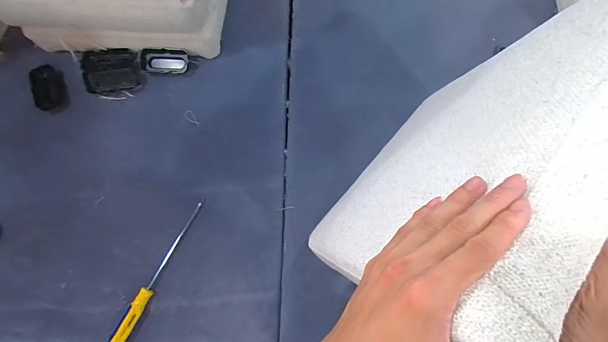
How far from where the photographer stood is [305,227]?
0.66m

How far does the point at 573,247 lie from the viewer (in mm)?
200

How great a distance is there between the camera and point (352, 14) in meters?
0.78

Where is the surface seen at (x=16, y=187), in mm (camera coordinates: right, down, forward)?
(-648, 37, 712)

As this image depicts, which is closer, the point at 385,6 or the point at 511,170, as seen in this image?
the point at 511,170

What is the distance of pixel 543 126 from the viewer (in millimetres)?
236

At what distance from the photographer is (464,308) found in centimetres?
18.7

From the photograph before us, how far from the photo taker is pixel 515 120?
26.7cm

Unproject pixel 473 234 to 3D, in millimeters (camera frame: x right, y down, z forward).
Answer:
(105, 39, 196)

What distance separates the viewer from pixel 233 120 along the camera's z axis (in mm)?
732

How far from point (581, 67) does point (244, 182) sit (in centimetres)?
57.4

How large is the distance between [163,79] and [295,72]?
0.32 m

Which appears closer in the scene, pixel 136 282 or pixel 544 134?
pixel 544 134

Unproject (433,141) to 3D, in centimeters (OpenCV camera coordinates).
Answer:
(16.1, -3.7, 39.4)

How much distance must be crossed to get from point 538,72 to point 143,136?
743 millimetres

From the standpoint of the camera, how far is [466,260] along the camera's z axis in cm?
18.5

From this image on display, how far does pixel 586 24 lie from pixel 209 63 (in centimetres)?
69.2

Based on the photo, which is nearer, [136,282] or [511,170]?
[511,170]

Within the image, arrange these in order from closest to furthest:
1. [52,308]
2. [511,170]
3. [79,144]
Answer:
[511,170], [52,308], [79,144]

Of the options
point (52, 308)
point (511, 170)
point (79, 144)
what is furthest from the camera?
point (79, 144)

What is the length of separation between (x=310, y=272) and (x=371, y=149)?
29.2 centimetres

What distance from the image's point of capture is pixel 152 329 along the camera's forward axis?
23.94 inches

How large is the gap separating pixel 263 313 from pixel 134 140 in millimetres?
486
